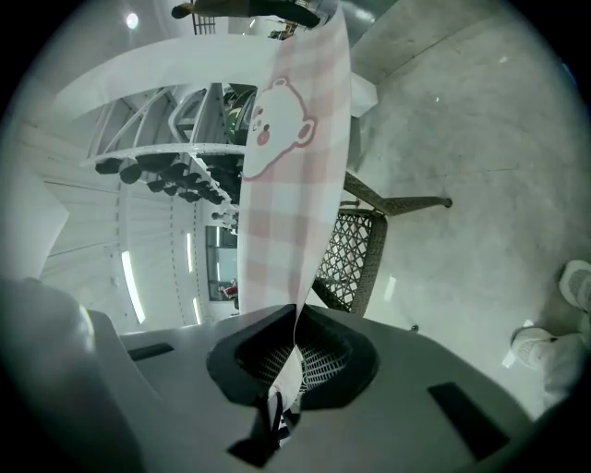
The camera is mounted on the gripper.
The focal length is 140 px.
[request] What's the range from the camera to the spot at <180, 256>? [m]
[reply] 3.64
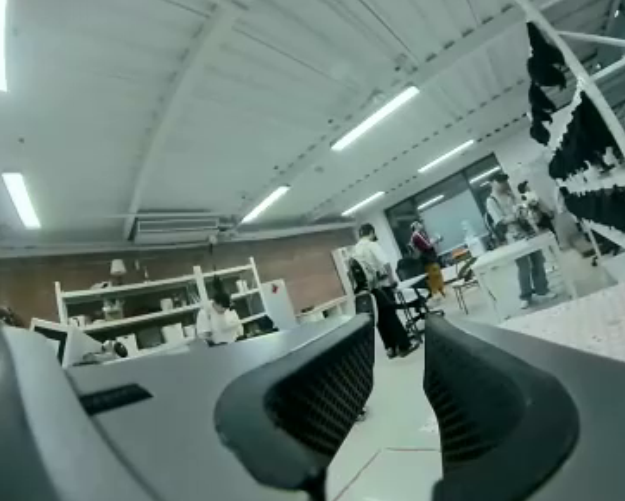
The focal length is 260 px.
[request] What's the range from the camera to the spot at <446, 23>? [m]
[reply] 1.62
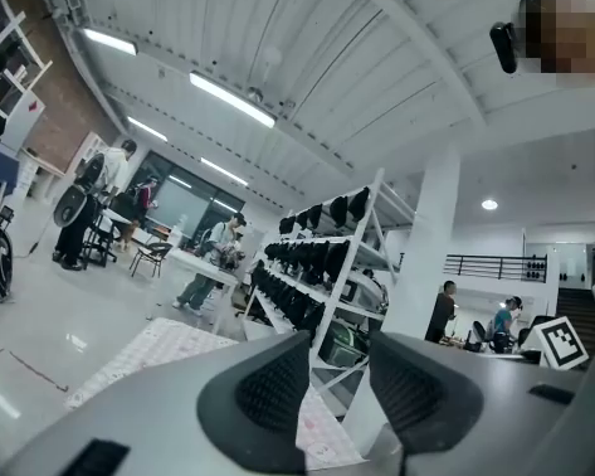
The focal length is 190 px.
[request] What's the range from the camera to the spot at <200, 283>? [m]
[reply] 2.74
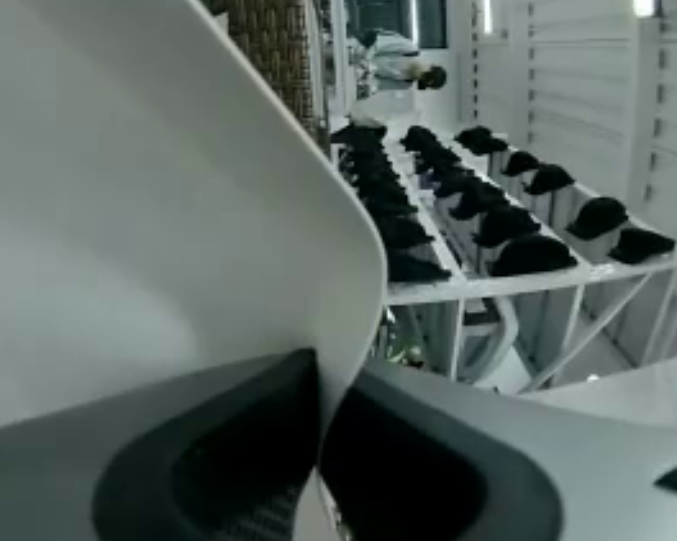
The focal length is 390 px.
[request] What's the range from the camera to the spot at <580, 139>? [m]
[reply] 3.34
